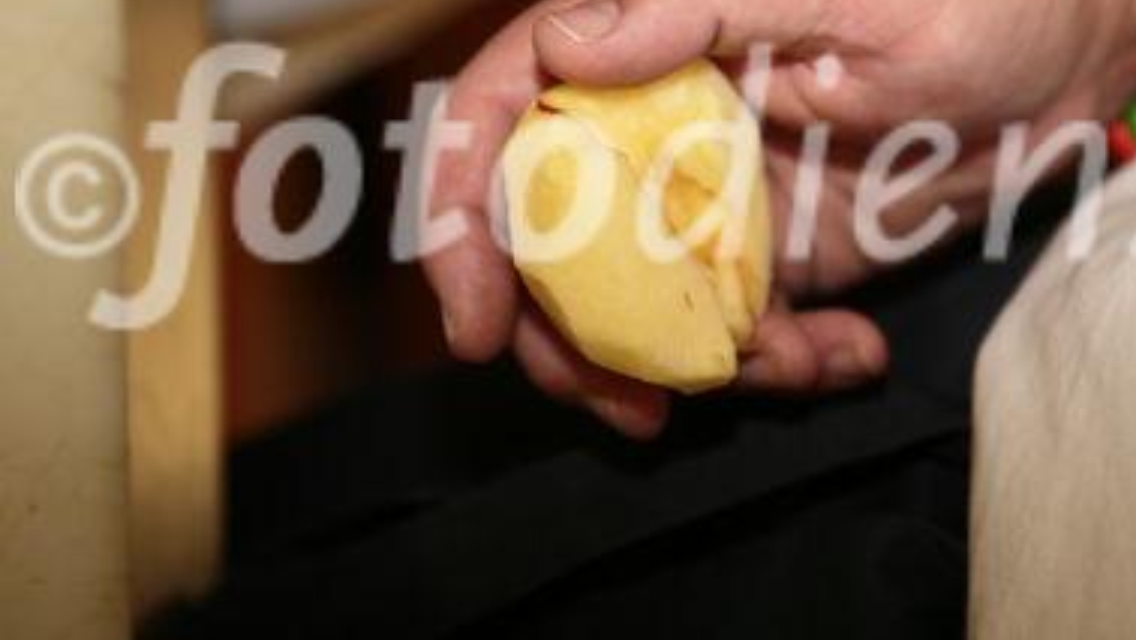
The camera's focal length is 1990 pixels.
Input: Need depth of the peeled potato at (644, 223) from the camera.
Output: 36.8 cm
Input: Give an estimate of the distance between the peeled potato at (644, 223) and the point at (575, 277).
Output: 1.7 cm
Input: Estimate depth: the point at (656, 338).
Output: 36.5 cm
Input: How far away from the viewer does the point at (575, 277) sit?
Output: 36.2 cm
